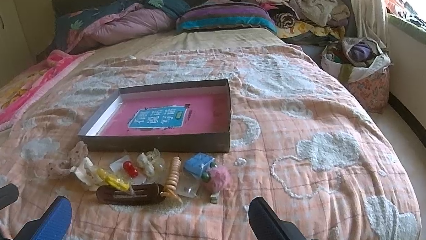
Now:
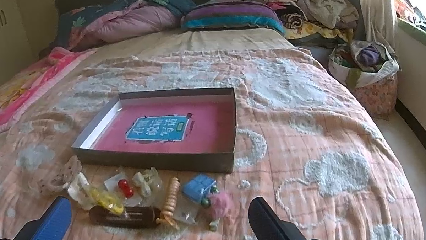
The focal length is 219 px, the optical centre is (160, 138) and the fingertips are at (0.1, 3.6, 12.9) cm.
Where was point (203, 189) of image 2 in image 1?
[203, 164]
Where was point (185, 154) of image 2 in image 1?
[185, 135]
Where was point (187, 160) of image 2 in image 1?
[187, 140]
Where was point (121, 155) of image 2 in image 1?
[126, 139]
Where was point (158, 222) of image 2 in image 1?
[163, 196]
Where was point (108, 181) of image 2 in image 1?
[113, 164]
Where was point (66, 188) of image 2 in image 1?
[73, 172]
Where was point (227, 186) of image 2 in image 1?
[225, 163]
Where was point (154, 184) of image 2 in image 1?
[157, 163]
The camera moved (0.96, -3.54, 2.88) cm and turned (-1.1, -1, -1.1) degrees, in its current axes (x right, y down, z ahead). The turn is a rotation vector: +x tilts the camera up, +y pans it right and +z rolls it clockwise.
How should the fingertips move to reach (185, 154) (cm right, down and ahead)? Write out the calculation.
Match in image 1: (185, 135)
Lens distortion: small
Corrected for the turn = (185, 135) rotated by (1.1, 1, 1.1) degrees = (189, 131)
Parallax in y = 131 - 154 = -23 px
Pixels from centre = 131 - 138 = -7 px
Depth = (focal length * move down - pixels from centre * move ahead) / parallax = (219 * (-3.54) - (-7) * 2.88) / (-23) = (-775.26 - (-20.16)) / (-23) = -755.1 / (-23) = 32.8 cm
Right of the camera = (x - centre x) * depth / focal length = (185 - 160) * 32.8 / 219 = 3.7 cm
Down from the camera = (y - centre y) * depth / focal length = (154 - 138) * 32.8 / 219 = 2.4 cm
From the fingertips = (right, down, depth) - fingertips = (3.7, 2.4, 32.8) - (0.1, 3.6, 12.9) = (3.6, -1.2, 19.9) cm
Between the fingers? no
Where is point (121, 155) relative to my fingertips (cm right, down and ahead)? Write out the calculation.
Match in image 1: (126, 139)
Lens distortion: small
Corrected for the turn = (126, 139) rotated by (1.1, 1, 1.1) degrees = (130, 134)
Parallax in y = 134 - 155 = -21 px
Pixels from centre = 134 - 138 = -4 px
Depth = (focal length * move down - pixels from centre * move ahead) / parallax = (219 * (-3.54) - (-4) * 2.88) / (-21) = (-775.26 - (-11.52)) / (-21) = -763.74 / (-21) = 36.4 cm
Right of the camera = (x - centre x) * depth / focal length = (121 - 160) * 36.4 / 219 = -6.5 cm
Down from the camera = (y - centre y) * depth / focal length = (155 - 138) * 36.4 / 219 = 2.8 cm
From the fingertips = (right, down, depth) - fingertips = (-6.5, 2.8, 36.4) - (0.1, 3.6, 12.9) = (-6.6, -0.8, 23.5) cm
Between the fingers? no
